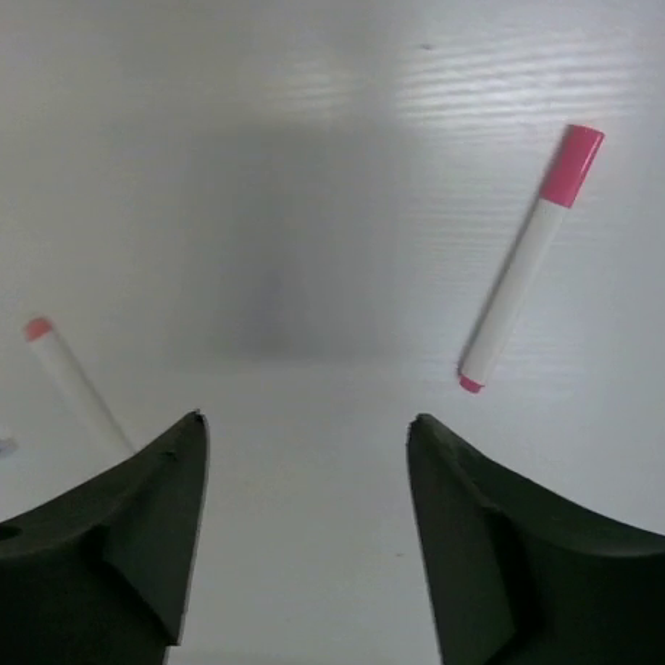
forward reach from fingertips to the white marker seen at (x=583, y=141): 12.4 cm
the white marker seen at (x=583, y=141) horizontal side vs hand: right
